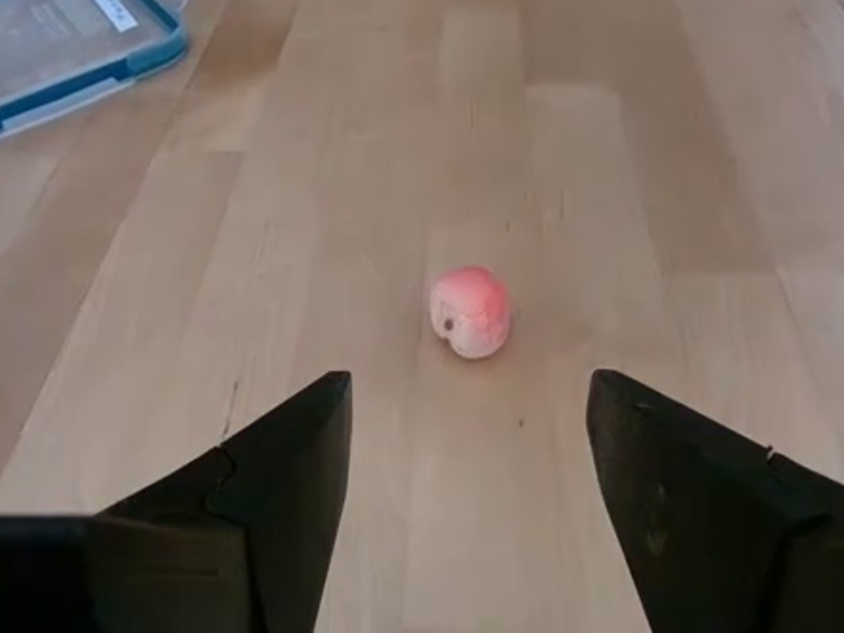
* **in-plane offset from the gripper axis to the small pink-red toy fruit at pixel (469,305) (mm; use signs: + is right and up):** (12, -21)
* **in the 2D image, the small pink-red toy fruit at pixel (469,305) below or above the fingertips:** above
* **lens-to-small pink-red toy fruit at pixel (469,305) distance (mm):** 215
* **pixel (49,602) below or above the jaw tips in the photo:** below
